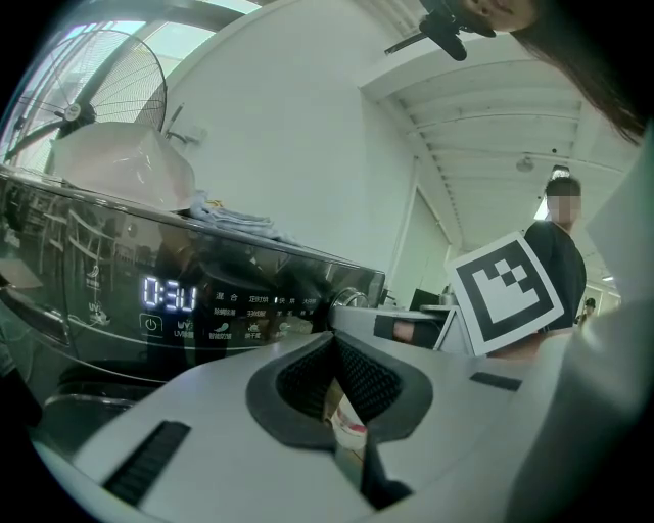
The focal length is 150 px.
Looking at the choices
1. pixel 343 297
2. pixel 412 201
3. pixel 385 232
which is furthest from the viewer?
pixel 412 201

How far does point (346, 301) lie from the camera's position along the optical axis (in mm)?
172

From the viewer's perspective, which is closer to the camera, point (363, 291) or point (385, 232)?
point (363, 291)

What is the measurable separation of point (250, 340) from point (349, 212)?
118.7 cm

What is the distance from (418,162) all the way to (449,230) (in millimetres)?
2602

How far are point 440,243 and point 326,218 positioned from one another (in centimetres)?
373.1

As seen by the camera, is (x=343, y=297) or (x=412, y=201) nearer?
(x=343, y=297)

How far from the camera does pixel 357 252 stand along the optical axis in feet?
4.446

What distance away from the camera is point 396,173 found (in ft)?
4.897

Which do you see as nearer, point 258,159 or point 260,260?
point 260,260

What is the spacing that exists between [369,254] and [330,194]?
709 millimetres

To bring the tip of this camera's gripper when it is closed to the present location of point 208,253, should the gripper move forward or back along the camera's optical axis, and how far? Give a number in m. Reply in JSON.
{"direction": "back", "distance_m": 0.018}

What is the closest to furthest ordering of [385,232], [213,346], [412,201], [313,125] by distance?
[213,346], [313,125], [385,232], [412,201]

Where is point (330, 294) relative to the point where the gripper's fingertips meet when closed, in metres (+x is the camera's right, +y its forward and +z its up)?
(-0.007, 0.064, 0.012)

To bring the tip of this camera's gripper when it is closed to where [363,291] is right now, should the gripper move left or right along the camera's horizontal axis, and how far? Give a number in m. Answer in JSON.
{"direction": "right", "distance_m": 0.041}

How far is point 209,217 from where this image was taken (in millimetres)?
173

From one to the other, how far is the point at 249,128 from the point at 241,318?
97.1cm

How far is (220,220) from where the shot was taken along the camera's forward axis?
18.2cm

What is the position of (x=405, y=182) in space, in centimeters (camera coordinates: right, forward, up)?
(90.3, 163.9, 92.0)

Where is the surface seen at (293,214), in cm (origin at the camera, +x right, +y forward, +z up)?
(-22.0, 91.2, 27.5)

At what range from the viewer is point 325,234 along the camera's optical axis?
3.593 ft

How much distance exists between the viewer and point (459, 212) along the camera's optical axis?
2918 millimetres

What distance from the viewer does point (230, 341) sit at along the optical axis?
10.6cm

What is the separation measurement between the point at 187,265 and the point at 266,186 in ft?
2.745

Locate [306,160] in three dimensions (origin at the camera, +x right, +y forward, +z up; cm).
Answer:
(-14.8, 86.8, 61.4)

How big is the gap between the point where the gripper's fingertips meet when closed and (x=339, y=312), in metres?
0.055

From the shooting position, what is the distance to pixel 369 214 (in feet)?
4.414
